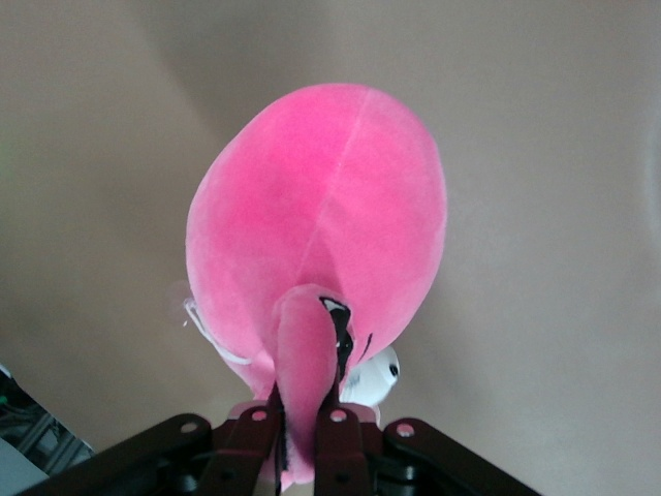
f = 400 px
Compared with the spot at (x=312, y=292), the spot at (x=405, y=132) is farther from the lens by 0.03 meters.
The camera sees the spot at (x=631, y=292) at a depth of 0.57 meters.
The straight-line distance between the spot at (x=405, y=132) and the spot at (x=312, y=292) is 0.09 meters.
